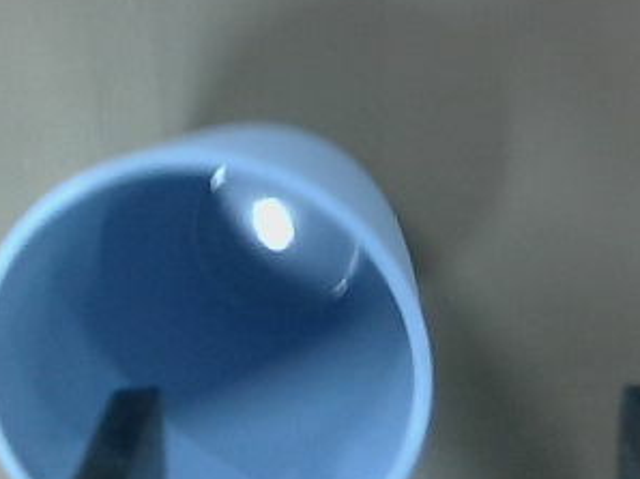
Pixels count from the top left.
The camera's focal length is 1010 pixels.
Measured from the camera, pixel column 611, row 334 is 0.267 meters away.
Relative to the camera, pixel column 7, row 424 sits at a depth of 0.176 meters.
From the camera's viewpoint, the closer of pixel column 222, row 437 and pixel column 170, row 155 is pixel column 170, row 155.
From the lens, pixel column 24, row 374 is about 0.184 meters away.
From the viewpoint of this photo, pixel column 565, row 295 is 0.266 meters away.
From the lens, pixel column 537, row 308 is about 0.267 meters away.
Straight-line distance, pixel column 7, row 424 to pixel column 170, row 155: 0.055 meters.
